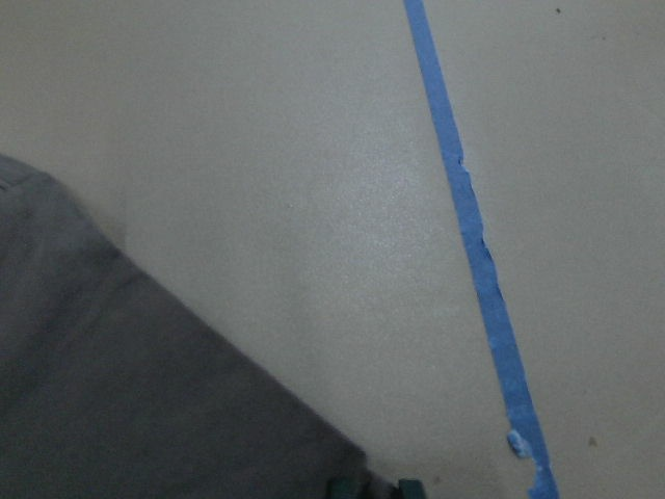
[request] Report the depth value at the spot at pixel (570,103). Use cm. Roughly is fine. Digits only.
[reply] 23
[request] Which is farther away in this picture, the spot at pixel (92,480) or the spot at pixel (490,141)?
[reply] spot at pixel (490,141)
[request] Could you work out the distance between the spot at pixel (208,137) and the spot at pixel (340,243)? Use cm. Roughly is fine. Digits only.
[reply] 8
